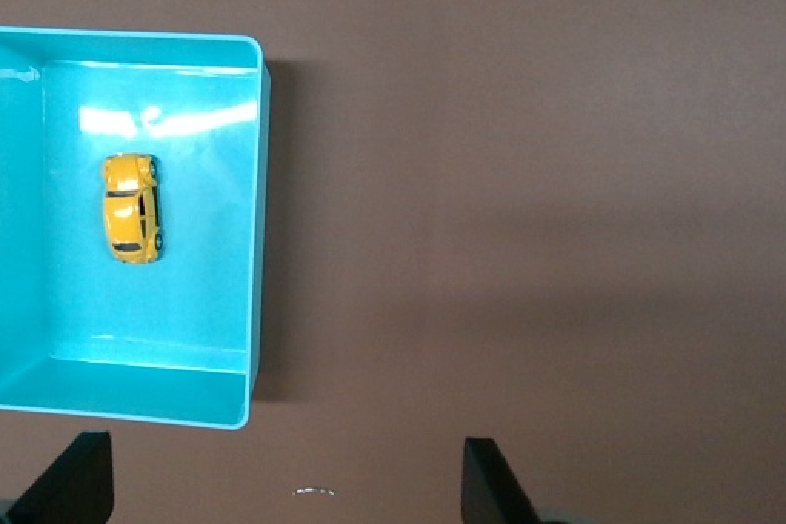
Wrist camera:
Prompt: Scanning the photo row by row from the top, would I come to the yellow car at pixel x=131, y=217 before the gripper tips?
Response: Yes.

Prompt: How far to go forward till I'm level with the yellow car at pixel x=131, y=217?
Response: 39 cm in the pointing direction.

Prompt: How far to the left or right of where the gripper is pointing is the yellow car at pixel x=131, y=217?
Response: Probably 17 cm to the left.

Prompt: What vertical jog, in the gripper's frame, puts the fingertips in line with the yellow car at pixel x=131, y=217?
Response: A correction of 5 cm up.

